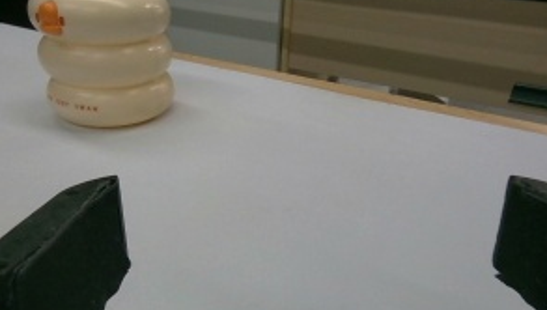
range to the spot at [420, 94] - 1415 millimeters
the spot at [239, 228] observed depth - 226 millimeters
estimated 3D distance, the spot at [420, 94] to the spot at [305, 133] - 1193 millimeters
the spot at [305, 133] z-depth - 343 millimeters
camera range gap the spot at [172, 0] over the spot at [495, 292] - 1435 millimeters
